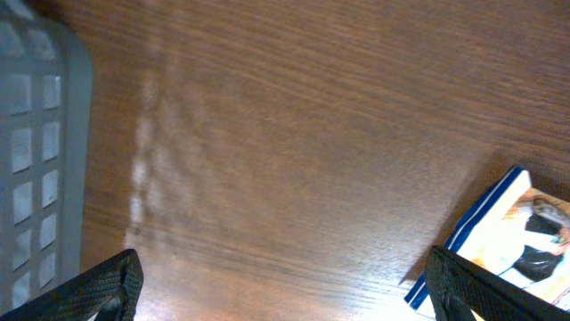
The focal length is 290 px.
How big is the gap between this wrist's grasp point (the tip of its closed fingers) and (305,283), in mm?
190

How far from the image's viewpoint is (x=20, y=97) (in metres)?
0.171

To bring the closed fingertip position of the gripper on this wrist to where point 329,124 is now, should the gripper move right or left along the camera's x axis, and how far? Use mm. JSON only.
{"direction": "right", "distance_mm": 34}

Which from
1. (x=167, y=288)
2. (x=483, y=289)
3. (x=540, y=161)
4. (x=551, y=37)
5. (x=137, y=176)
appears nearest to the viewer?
(x=483, y=289)

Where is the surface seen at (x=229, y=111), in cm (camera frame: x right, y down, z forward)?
(-4.6, -4.1, 23.2)

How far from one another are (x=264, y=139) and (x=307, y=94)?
5.0 cm

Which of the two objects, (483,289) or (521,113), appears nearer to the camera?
(483,289)

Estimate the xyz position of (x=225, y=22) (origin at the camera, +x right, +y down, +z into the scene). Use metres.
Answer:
(-0.046, -0.104, 0.215)

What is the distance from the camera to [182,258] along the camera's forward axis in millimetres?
275

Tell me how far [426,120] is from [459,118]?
0.077 feet

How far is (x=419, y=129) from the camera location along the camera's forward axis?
0.720 feet

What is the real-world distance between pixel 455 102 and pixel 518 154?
64 mm

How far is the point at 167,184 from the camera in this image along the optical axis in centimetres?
25.6

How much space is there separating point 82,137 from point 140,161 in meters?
0.051

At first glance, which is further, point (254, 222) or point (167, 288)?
point (167, 288)

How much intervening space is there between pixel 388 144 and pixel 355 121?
0.032 m

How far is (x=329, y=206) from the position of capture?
0.801 ft

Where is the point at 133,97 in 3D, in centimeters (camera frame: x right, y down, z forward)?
(-12.8, -5.3, 23.9)

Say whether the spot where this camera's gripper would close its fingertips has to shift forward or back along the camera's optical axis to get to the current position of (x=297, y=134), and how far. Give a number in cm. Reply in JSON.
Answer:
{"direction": "forward", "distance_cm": 13.6}

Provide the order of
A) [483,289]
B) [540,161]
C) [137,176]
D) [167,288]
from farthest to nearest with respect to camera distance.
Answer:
[167,288] → [137,176] → [540,161] → [483,289]

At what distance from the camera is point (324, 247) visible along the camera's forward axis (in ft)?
0.835

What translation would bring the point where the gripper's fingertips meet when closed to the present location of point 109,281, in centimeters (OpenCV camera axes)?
(-4.7, -0.1, -1.8)

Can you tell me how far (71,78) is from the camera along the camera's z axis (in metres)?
0.215

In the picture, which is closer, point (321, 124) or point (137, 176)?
point (321, 124)

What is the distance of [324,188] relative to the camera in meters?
0.240

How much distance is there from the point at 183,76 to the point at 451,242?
257 millimetres

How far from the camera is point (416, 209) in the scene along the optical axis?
9.30 inches
